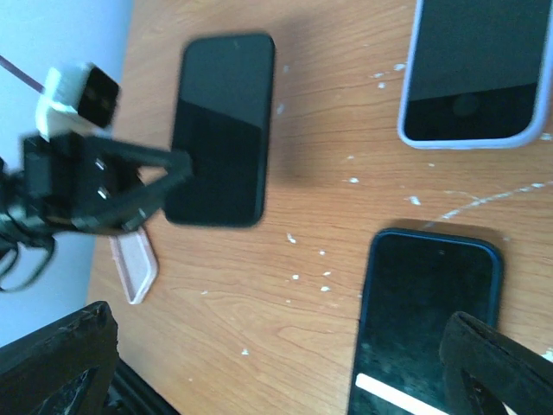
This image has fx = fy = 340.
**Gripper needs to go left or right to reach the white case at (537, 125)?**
right

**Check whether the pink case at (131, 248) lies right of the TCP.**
Nope

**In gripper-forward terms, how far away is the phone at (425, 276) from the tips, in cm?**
8.5

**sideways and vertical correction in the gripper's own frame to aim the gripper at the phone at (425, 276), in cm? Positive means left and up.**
(-8.4, -5.3)

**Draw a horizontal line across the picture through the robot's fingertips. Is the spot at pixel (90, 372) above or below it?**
Below

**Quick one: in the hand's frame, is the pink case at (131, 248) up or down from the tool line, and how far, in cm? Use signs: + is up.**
-20.4

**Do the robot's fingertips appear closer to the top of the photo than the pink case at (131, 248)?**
Nope

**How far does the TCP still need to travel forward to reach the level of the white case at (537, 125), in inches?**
3.8

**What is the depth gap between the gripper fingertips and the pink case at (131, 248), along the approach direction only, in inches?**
12.8

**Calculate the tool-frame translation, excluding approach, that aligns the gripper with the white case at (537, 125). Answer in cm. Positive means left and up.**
(-12.7, 3.1)

